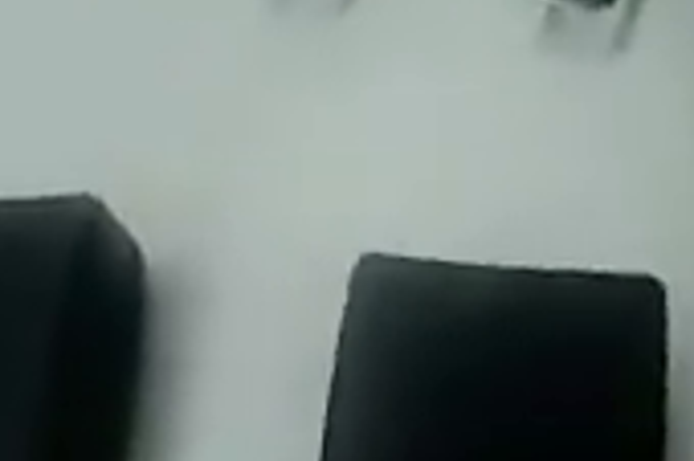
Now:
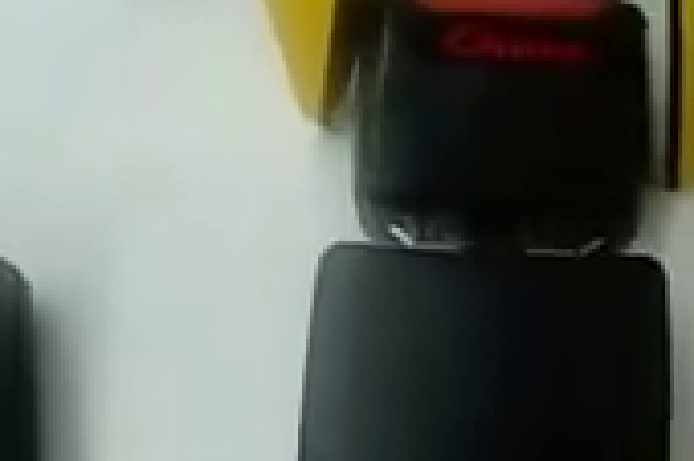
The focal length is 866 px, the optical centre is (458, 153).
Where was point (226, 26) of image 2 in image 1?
[353, 42]
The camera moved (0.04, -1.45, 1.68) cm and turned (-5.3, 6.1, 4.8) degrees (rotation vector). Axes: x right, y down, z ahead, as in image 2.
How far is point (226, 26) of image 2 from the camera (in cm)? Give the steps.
Same point in image 1: (353, 42)
Lens distortion: too large to triangulate
Estimated depth ~ 17.8 cm
